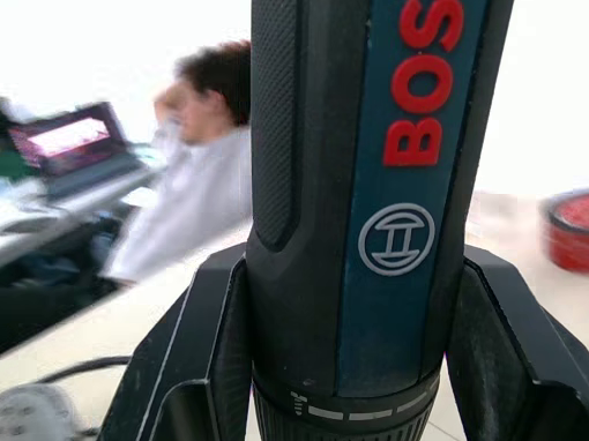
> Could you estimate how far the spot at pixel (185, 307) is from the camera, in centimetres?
That's 7.0 cm.
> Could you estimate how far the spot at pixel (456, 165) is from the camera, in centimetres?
That's 6.2 cm.
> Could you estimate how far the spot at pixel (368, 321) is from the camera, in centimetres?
That's 6.8 cm.
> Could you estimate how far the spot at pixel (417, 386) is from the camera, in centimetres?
That's 7.7 cm.
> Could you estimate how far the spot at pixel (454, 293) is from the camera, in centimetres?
That's 7.4 cm.
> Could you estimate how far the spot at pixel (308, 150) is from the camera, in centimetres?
That's 6.1 cm.
